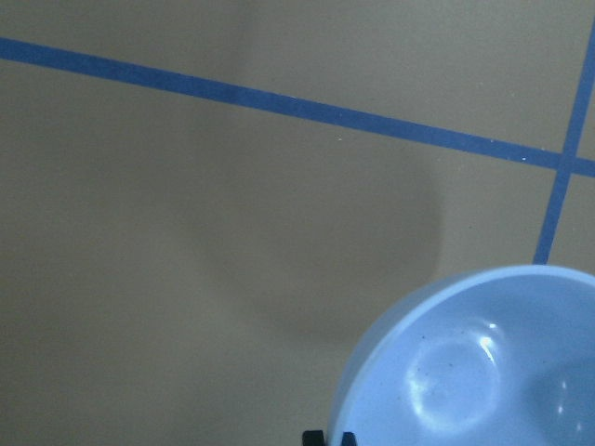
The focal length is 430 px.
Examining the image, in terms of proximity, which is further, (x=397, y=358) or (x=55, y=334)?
(x=55, y=334)

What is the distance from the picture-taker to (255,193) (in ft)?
0.79

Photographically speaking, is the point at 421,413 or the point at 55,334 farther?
the point at 55,334

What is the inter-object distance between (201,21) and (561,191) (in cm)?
23.2

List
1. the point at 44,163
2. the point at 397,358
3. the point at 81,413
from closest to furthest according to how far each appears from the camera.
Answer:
the point at 397,358
the point at 44,163
the point at 81,413

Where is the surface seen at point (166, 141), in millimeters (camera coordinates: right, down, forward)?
(-70, -44, 230)

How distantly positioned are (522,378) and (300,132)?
16.4 cm

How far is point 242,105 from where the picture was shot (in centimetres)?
23.2

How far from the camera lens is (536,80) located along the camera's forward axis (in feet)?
0.82

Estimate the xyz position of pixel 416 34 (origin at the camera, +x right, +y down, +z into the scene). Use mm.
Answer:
(65, -105, 237)

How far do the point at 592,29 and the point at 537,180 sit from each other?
0.302 ft

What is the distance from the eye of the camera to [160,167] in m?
0.23

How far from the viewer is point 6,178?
0.22m

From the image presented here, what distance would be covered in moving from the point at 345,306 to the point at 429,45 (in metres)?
0.16

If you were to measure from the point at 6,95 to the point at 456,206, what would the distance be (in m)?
0.25

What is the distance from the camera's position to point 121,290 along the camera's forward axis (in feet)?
0.79

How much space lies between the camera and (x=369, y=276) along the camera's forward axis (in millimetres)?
257

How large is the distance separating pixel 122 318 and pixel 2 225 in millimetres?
79

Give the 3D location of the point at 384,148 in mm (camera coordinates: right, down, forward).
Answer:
(49, -44, 245)

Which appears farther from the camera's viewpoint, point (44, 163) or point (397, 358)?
point (44, 163)

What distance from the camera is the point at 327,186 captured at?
245mm

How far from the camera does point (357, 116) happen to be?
9.47 inches

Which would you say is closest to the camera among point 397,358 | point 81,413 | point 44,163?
point 397,358
